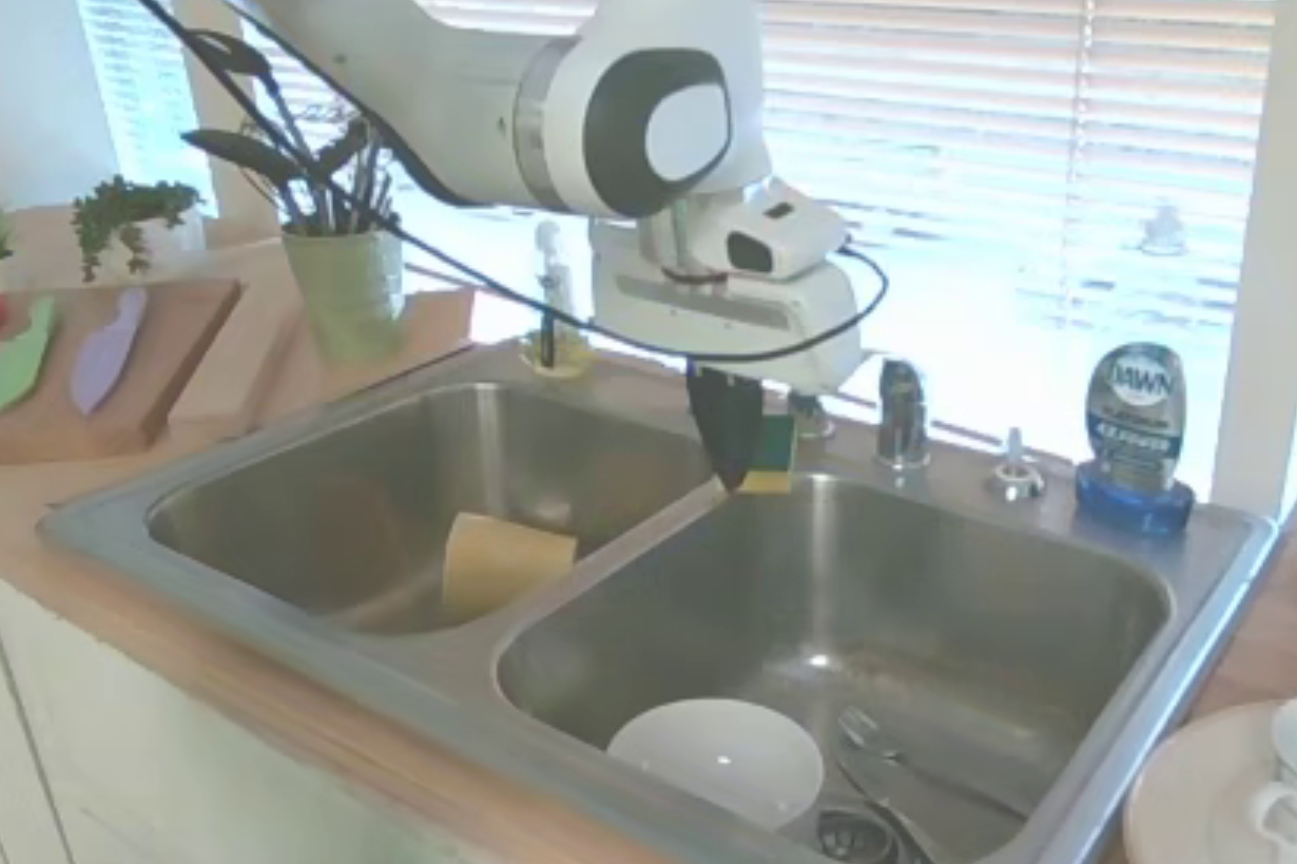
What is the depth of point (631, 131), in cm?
62.0
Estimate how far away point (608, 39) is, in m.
0.634
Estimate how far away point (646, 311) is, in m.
0.819
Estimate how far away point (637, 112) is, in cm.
61.9
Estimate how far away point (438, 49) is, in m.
0.663
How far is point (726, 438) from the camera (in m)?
0.837
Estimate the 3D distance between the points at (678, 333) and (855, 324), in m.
0.124
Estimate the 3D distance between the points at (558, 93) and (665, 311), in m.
0.208
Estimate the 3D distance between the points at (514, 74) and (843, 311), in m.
0.231
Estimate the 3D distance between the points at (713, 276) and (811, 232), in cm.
7.1
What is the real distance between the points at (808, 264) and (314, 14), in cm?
29.0
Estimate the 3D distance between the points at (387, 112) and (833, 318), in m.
0.271
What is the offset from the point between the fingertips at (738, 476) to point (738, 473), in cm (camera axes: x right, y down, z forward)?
0.0, -0.3, -1.9
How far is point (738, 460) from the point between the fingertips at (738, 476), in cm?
2.8
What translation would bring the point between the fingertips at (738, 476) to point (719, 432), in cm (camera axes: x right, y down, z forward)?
-1.2, -3.0, -2.6
